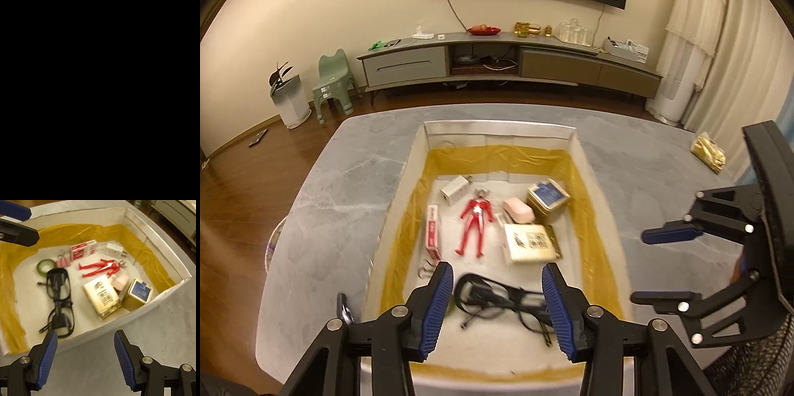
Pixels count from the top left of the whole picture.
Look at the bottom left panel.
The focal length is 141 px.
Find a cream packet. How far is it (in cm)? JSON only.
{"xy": [102, 297], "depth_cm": 24.1}
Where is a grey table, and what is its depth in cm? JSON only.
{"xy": [166, 351], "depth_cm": 25.0}
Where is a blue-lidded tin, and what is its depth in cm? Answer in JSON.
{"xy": [141, 291], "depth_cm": 23.5}
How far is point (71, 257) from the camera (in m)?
0.325
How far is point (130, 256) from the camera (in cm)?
34.3
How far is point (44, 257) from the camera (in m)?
0.311
